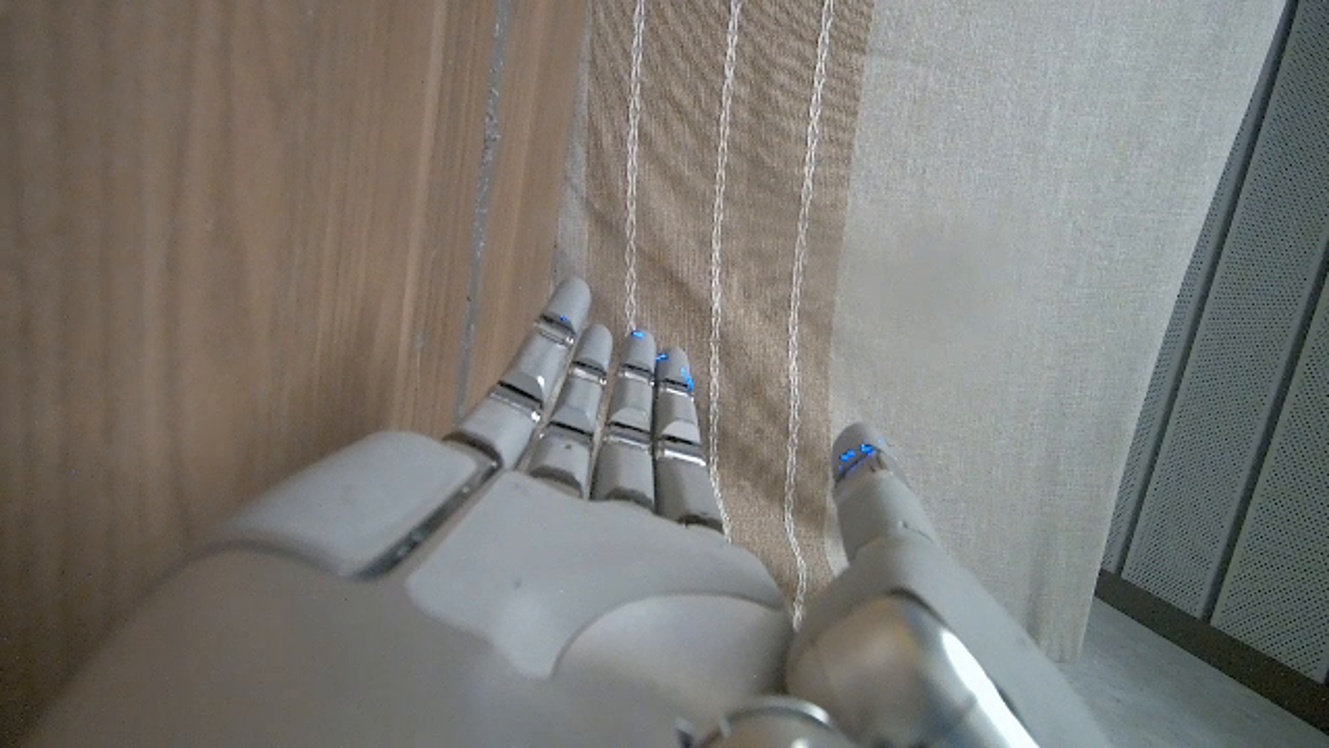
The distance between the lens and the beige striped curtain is 577mm.
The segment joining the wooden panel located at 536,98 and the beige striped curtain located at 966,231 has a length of 517mm.
